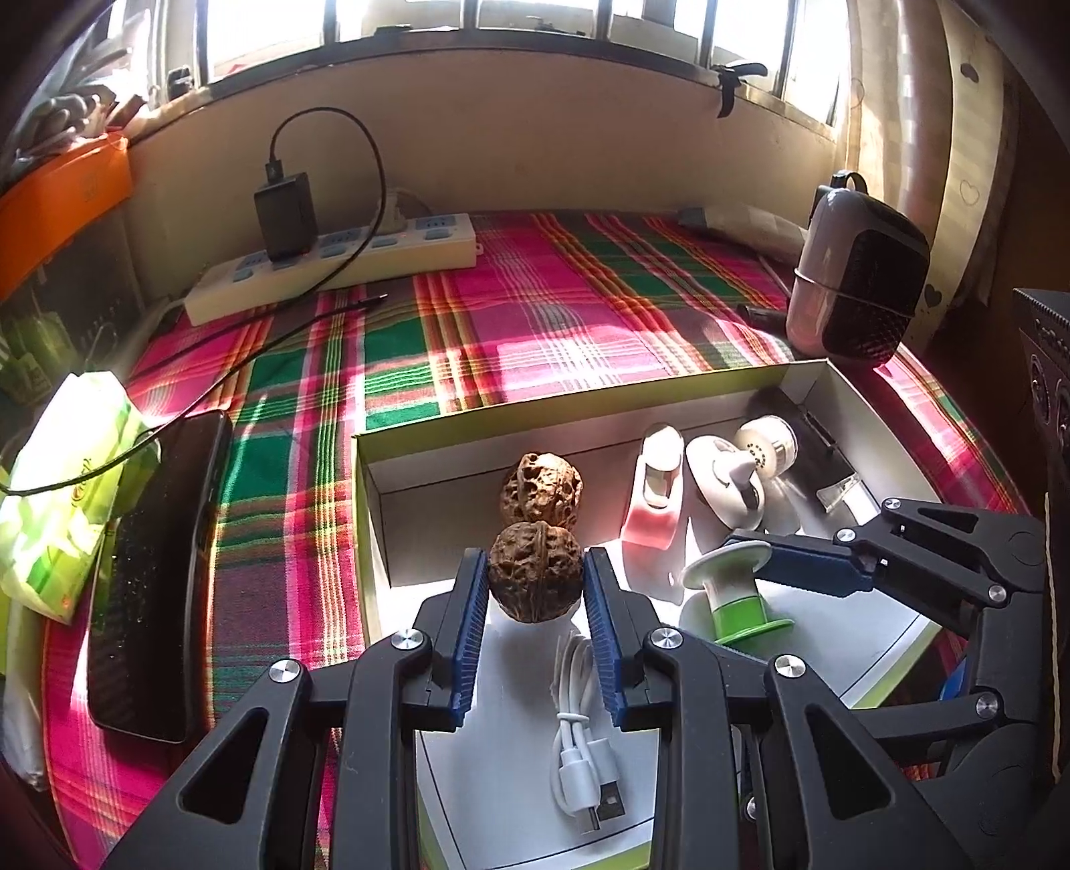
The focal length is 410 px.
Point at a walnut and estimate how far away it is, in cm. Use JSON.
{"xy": [536, 575], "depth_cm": 10.8}
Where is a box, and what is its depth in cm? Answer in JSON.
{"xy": [429, 481], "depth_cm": 15.7}
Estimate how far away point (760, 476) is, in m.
0.170
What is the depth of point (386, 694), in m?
0.061
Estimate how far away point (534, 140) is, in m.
0.342
